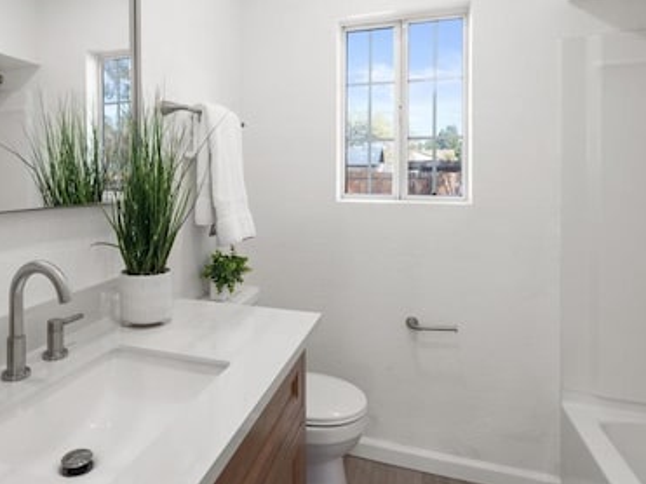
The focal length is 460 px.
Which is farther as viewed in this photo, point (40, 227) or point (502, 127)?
point (502, 127)

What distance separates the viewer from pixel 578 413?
6.90 ft

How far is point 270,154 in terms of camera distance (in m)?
2.28

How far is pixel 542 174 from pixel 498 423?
1.08 m

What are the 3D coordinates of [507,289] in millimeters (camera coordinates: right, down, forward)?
(760, 186, 2165)

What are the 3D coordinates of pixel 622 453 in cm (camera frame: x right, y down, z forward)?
(109, 77, 206)

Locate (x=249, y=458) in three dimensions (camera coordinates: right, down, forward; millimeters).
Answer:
(-154, 421, 942)

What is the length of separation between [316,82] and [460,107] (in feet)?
2.23

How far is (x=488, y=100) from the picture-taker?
2.07 meters

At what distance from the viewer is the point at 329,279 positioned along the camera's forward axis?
2309 mm

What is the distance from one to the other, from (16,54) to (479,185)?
6.02ft

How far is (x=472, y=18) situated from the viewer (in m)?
2.04

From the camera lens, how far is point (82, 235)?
3.95ft

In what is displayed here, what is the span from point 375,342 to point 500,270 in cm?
64

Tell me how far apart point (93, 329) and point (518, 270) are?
1724 mm

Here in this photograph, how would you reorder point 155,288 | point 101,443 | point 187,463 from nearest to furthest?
point 187,463 → point 101,443 → point 155,288

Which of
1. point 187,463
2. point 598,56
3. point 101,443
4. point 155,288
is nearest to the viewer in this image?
point 187,463

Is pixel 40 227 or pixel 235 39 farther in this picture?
pixel 235 39

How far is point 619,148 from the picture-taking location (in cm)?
203

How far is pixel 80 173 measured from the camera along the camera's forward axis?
1.16 meters

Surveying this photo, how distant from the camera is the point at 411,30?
2.22 metres

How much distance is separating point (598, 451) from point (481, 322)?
0.56 meters
